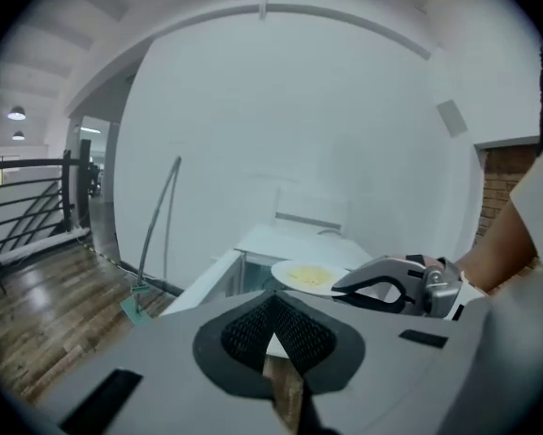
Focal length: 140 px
[INFO] depth to the spot at pixel 345,116 (centimetres): 54.6
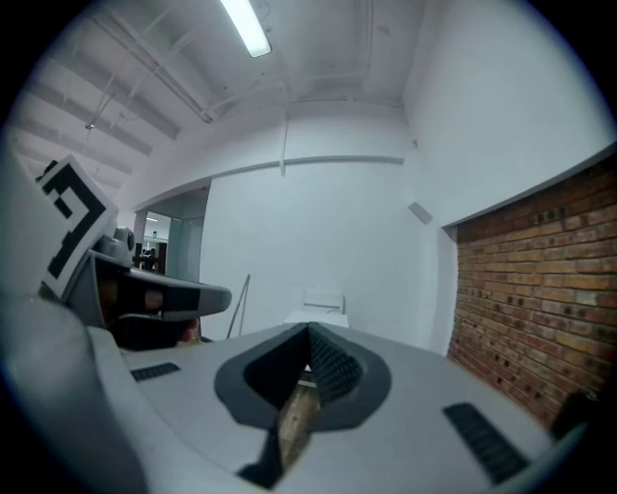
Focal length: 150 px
[INFO] depth to the microwave at pixel 323,308 (centimetres): 116.5
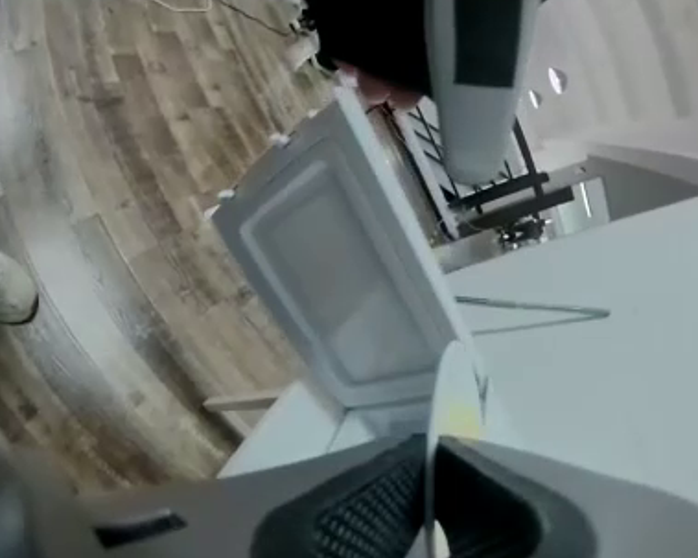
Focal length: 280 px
[INFO] depth to the spot at pixel 570,336 (centimetres): 61.4
